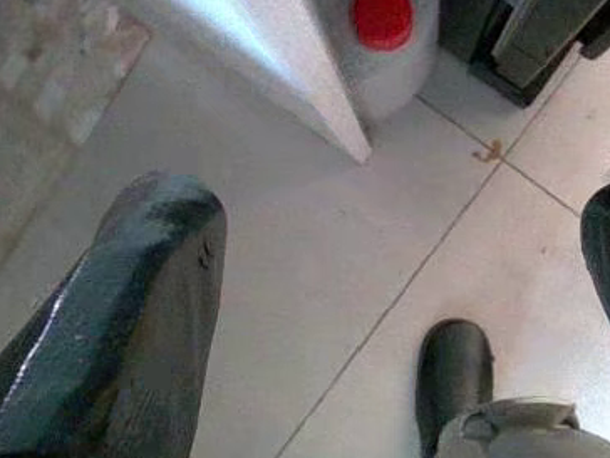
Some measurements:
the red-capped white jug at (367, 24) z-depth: 0.435 meters.
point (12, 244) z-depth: 0.750 meters.
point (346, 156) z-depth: 0.673 meters.
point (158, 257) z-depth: 0.075 meters.
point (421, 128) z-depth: 0.661 meters.
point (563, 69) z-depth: 0.641 meters.
